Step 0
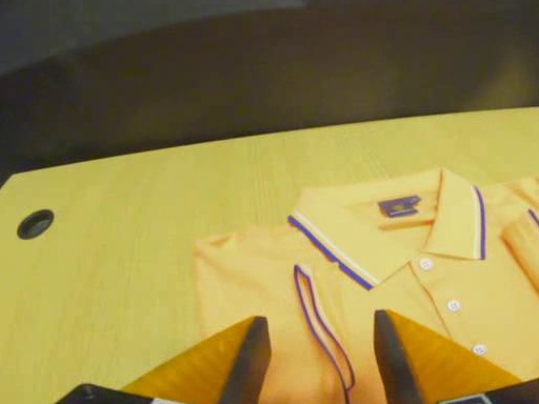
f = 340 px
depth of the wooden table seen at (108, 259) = 287 mm
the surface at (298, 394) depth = 167 mm
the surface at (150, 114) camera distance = 422 mm
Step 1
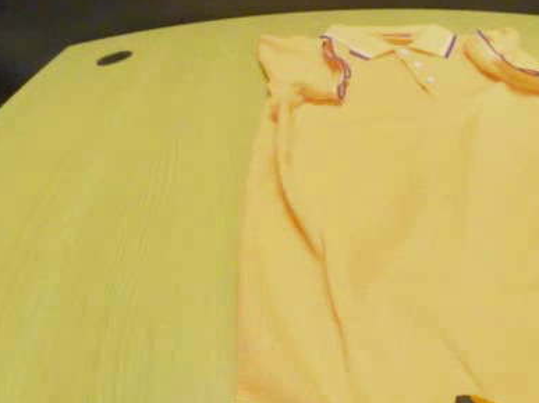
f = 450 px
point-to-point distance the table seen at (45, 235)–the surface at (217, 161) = 151 mm
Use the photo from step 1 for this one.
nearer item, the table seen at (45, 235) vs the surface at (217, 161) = the table seen at (45, 235)
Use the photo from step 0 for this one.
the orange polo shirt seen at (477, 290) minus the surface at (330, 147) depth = -197 mm
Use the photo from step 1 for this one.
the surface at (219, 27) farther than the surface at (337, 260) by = 459 mm
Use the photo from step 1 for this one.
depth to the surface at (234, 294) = 241 mm
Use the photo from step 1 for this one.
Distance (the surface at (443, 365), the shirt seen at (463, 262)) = 77 mm
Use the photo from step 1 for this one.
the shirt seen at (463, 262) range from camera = 236 mm
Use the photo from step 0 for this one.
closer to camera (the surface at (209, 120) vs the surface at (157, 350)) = the surface at (157, 350)
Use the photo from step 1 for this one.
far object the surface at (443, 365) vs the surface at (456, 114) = the surface at (456, 114)
